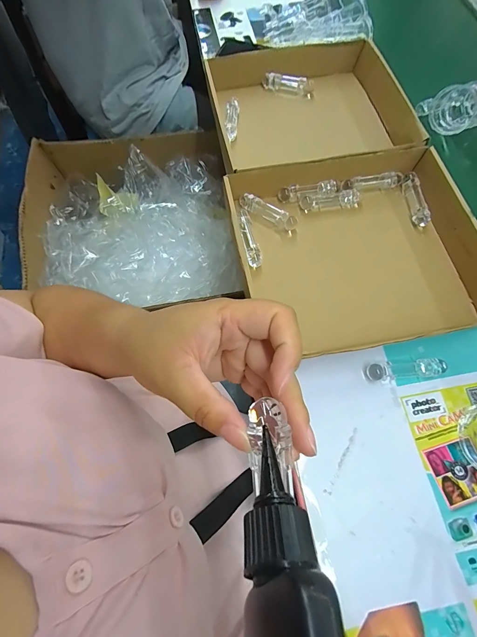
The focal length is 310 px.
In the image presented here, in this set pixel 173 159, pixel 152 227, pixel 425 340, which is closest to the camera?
pixel 425 340

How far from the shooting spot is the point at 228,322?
170 millimetres

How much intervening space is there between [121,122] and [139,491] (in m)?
0.838

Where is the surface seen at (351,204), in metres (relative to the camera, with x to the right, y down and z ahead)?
(0.175, -0.178, 0.483)

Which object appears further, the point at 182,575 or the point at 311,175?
the point at 311,175

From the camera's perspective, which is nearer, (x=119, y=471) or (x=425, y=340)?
(x=119, y=471)

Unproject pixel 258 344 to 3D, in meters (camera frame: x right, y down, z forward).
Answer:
(0.011, 0.015, 0.176)

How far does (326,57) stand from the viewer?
586 millimetres

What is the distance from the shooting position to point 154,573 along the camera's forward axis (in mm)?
205

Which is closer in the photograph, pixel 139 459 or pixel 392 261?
pixel 139 459

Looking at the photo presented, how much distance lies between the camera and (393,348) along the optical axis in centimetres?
40.8

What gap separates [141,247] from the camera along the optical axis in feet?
1.927

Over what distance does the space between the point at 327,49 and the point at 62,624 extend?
0.818 metres

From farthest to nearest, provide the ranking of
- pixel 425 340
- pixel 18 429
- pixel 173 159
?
pixel 173 159 > pixel 425 340 > pixel 18 429

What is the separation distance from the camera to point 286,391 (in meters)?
0.161

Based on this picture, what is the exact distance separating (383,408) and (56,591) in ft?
1.146

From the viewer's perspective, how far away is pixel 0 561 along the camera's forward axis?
0.536 ft

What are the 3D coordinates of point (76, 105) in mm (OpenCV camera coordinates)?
(-409, -538, 786)

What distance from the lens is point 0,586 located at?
0.525 ft

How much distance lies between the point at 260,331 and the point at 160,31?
0.866m

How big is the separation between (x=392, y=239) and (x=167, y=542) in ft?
1.555

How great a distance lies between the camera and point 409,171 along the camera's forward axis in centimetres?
48.8

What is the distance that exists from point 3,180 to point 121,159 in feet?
4.046
